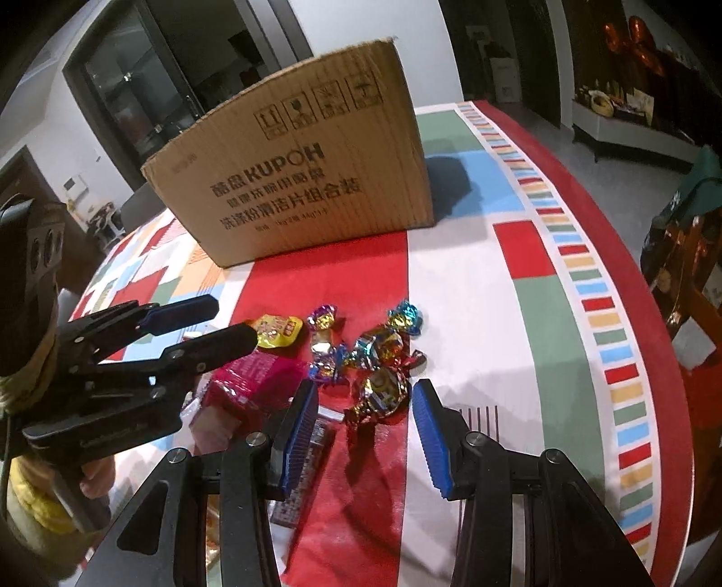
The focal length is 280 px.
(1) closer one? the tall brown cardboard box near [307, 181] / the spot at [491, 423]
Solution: The spot at [491, 423]
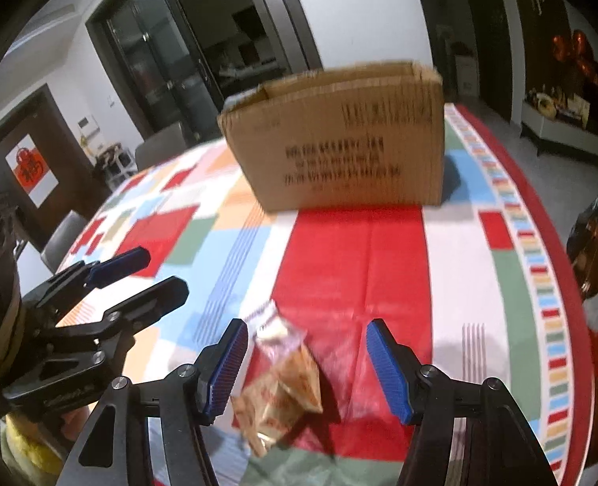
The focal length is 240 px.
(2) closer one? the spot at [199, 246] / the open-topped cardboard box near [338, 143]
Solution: The open-topped cardboard box near [338, 143]
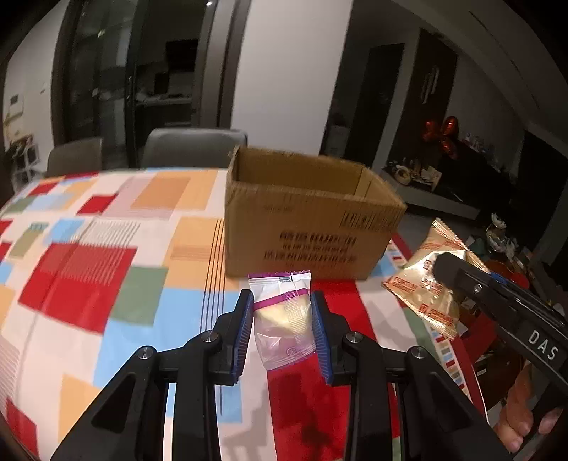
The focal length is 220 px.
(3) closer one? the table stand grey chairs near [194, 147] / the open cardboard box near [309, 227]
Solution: The open cardboard box
